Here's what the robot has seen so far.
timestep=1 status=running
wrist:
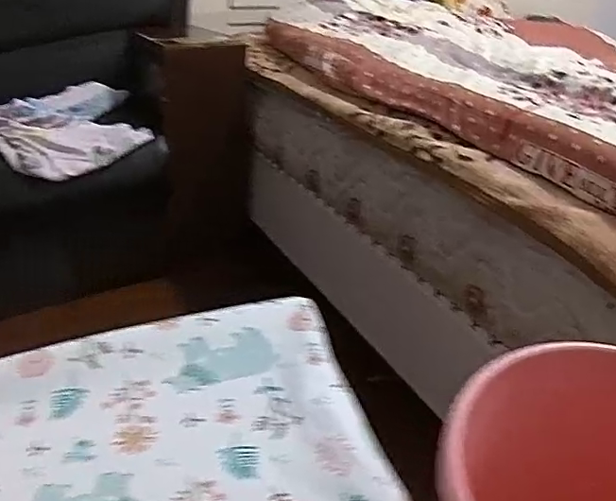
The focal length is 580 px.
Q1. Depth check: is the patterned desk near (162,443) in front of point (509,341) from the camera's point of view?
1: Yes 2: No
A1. 1

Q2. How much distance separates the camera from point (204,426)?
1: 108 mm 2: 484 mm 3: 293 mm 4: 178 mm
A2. 3

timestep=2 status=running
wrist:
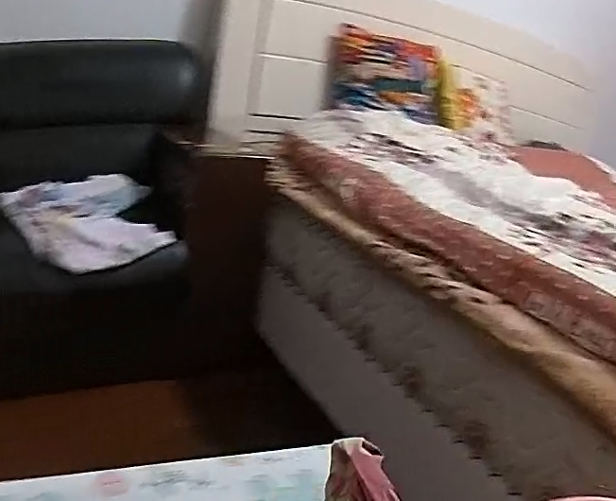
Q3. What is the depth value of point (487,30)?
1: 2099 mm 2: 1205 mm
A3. 1

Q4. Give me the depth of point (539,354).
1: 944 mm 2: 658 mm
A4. 2

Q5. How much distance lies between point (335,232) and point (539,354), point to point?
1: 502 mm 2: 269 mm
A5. 1

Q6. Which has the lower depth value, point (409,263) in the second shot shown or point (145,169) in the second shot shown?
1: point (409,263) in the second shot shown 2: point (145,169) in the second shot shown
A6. 1

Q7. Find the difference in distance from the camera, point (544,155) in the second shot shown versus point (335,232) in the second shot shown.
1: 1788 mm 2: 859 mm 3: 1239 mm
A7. 2

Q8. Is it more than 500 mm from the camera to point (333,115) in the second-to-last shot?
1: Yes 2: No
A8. 1

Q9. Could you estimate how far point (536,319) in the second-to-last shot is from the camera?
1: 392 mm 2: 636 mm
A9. 2

